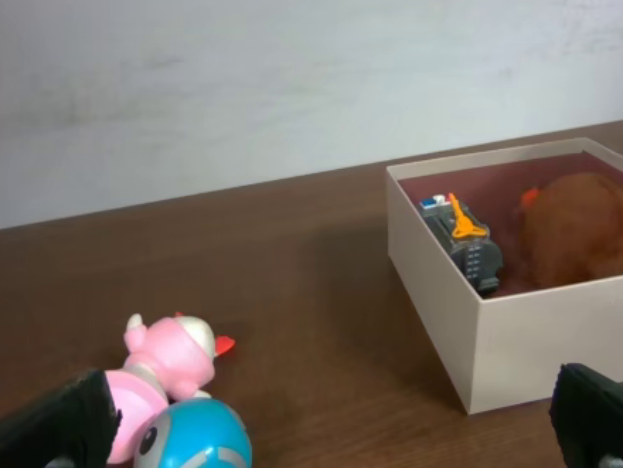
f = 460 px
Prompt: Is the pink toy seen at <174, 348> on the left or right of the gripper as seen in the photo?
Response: left

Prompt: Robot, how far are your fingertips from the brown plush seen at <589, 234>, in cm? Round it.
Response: 30 cm

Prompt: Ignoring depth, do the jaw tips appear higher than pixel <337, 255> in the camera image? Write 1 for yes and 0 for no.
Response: 0

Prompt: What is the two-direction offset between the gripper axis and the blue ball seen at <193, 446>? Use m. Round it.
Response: 0.07 m left; 0.12 m down

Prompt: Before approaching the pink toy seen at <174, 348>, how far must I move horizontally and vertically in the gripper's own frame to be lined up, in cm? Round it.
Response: 11 cm left; 13 cm down

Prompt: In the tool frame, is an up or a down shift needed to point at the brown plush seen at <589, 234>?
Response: down

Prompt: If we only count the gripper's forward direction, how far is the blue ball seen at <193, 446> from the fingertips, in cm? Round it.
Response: 8 cm

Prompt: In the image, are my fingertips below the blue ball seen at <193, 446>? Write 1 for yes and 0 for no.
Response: 0

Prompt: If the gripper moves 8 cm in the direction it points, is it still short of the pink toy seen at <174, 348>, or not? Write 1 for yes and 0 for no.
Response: 1

